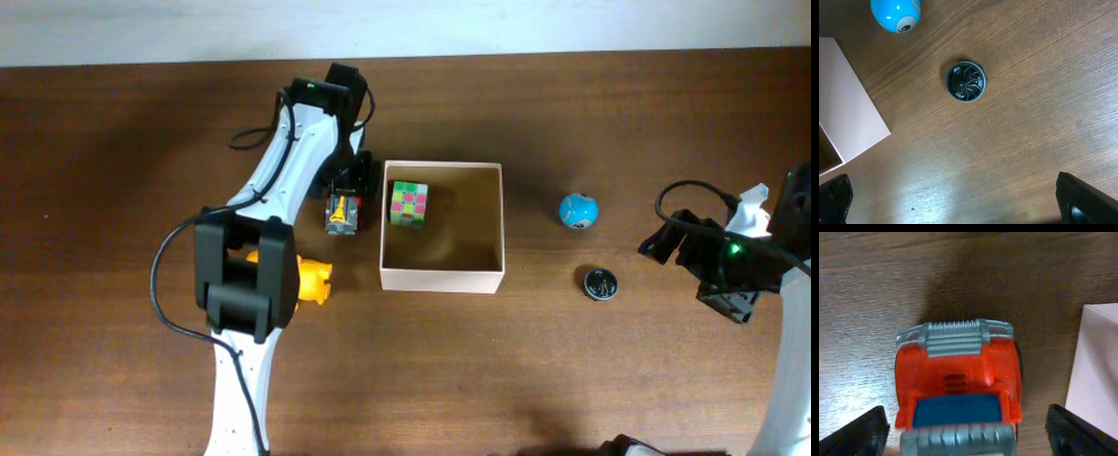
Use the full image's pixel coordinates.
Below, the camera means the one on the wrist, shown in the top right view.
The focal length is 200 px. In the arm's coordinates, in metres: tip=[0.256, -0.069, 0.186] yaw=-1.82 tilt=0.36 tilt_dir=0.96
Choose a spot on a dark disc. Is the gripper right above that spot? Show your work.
Dark disc: pixel (966, 81)
Where the gripper would land: (998, 96)
Error right in the image ≈ -0.039 m
Error up in the image ≈ 0.022 m
Image right, in the arm's axes = (cos(yaw), sin(yaw)) = (cos(-1.82), sin(-1.82)) = (-0.247, -0.969)
Image up, in the arm's axes = (-sin(yaw), cos(yaw)) = (0.969, -0.247)
Move = error right * image right + error up * image up = -0.039 * (-0.247, -0.969) + 0.022 * (0.969, -0.247) = (0.031, 0.032) m
Target = tip + move = (0.256, -0.069) + (0.031, 0.032) = (0.287, -0.037) m
Distance to move = sqrt(0.031^2 + 0.032^2) = 0.045 m
Lined up (within 0.02 m)? 0.045 >= 0.02, so no
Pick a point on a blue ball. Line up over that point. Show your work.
Blue ball: pixel (896, 12)
Where the gripper would land: (998, 96)
Error right in the image ≈ -0.116 m
Error up in the image ≈ 0.100 m
Image right, in the arm's axes = (cos(yaw), sin(yaw)) = (cos(-1.82), sin(-1.82)) = (-0.247, -0.969)
Image up, in the arm's axes = (-sin(yaw), cos(yaw)) = (0.969, -0.247)
Move = error right * image right + error up * image up = -0.116 * (-0.247, -0.969) + 0.100 * (0.969, -0.247) = (0.126, 0.088) m
Target = tip + move = (0.256, -0.069) + (0.126, 0.088) = (0.382, 0.019) m
Distance to move = sqrt(0.126^2 + 0.088^2) = 0.154 m
Lined up already (within 0.02 m)? 0.154 >= 0.02, so no
